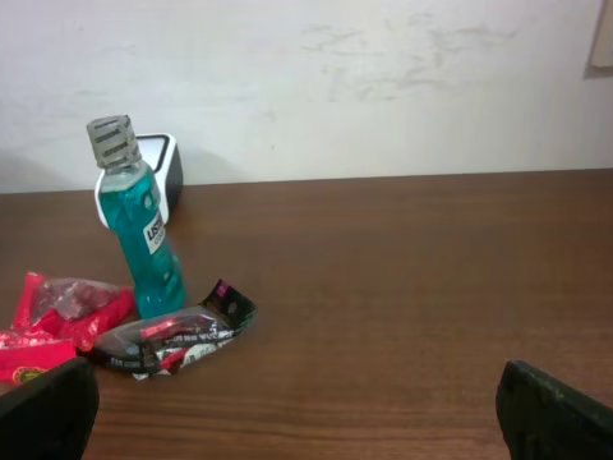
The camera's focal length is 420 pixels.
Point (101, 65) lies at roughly 22.1 inches from the camera.
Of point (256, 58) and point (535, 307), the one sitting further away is point (256, 58).
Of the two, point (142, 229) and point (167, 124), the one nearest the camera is point (142, 229).
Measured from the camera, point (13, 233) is 21.2 inches away.
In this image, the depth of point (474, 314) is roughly 13.9 inches.
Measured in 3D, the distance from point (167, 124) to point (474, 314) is 18.8 inches.
